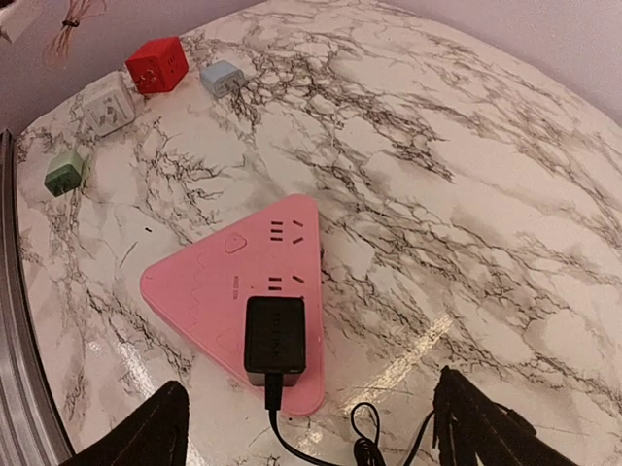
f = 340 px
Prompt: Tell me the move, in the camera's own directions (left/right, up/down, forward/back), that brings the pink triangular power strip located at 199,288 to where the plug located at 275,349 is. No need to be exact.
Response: Right 5 cm, then down 1 cm, then back 6 cm

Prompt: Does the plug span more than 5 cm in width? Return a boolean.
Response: False

